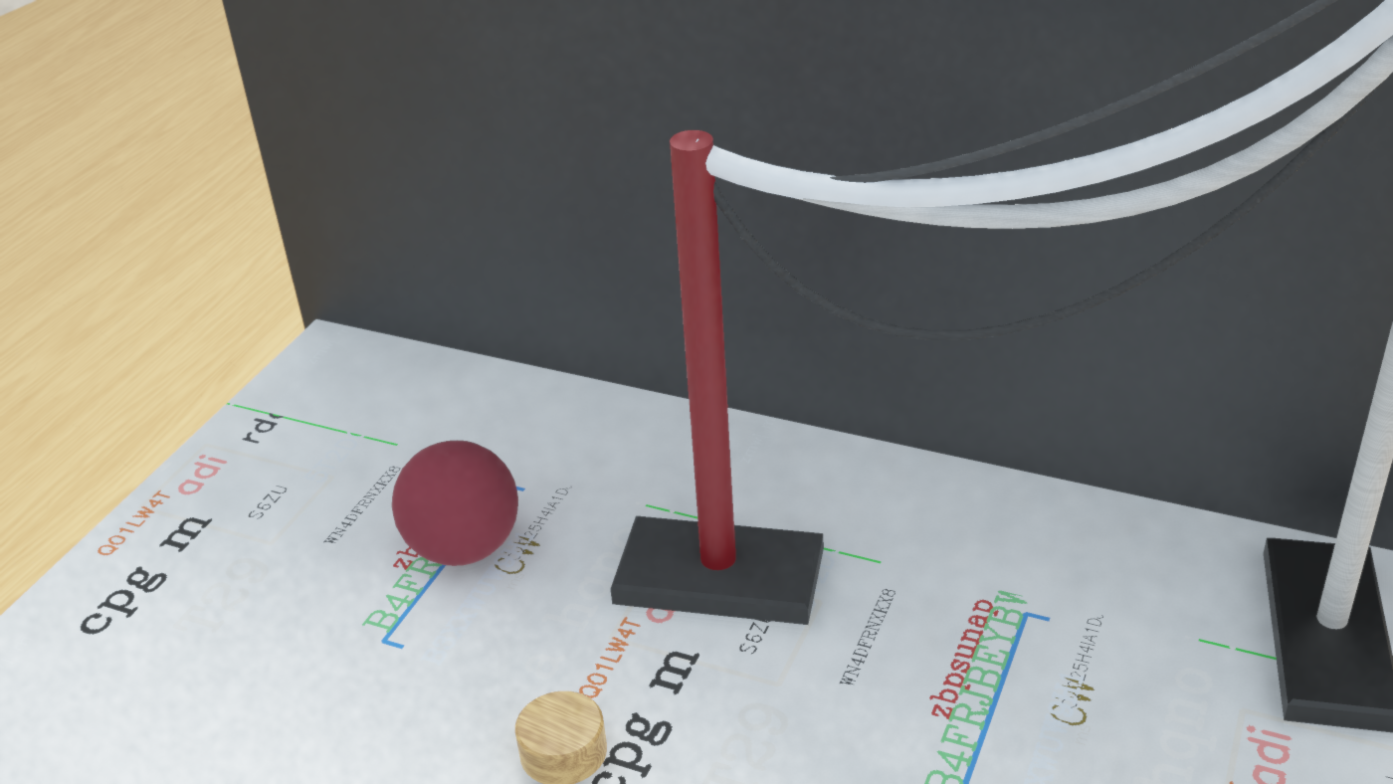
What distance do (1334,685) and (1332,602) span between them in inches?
1.61

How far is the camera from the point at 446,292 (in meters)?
0.974

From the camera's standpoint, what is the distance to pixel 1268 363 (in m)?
0.772

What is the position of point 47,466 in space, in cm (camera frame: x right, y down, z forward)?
(-97.5, 11.1, 233.1)

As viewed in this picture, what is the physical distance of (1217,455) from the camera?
2.674 feet

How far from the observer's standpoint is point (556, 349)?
964 millimetres

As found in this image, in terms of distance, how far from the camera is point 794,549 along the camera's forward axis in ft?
2.657

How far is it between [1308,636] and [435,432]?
1.629ft

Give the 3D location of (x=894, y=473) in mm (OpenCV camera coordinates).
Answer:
(112, 46, 878)

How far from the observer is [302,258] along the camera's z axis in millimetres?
1008

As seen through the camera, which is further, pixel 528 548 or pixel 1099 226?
pixel 528 548

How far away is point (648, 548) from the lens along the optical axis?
0.817 meters

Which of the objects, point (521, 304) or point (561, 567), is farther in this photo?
point (521, 304)

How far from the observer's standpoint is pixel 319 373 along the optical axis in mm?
987

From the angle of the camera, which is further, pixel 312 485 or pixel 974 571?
pixel 312 485

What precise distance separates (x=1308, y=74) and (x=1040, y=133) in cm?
10.2

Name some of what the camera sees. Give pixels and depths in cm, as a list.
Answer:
- ball (455, 502): 79.4 cm

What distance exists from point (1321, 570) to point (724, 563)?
29.9cm
